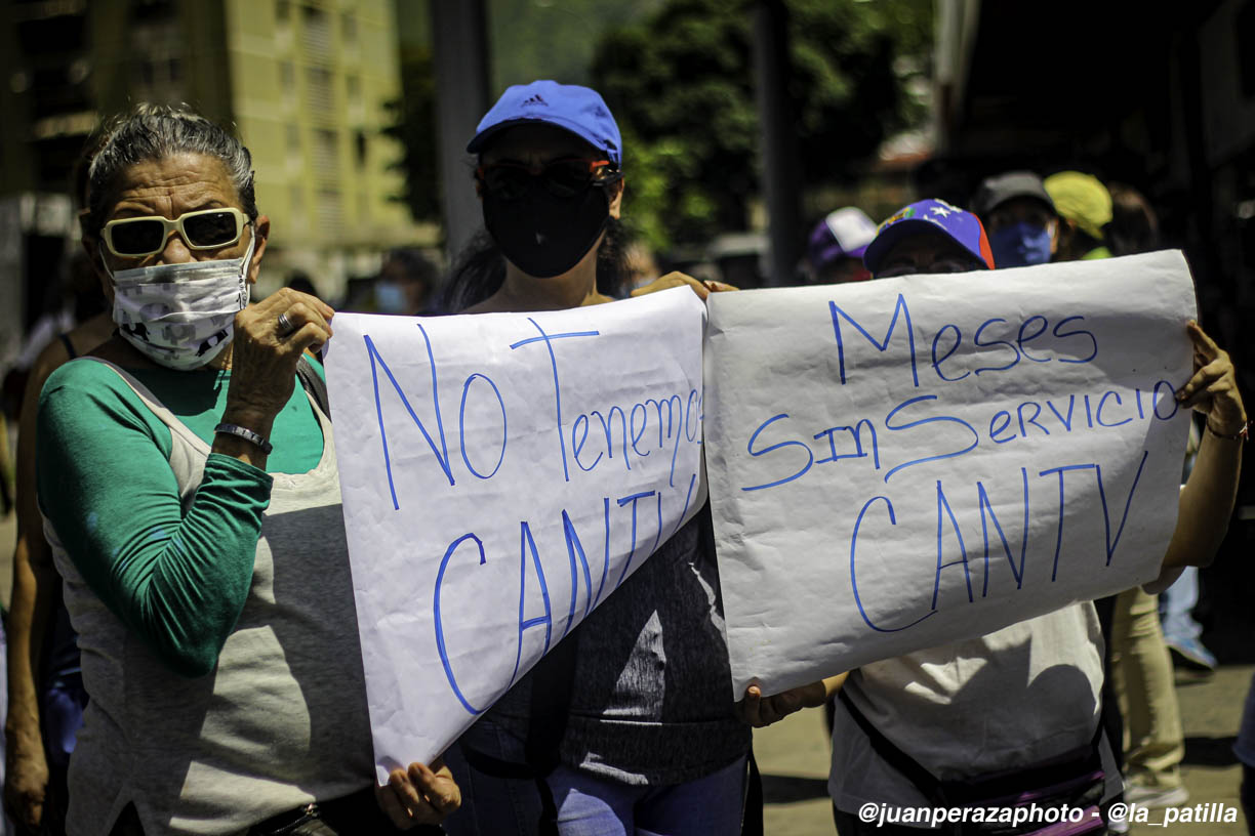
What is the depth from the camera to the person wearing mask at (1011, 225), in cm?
412.9
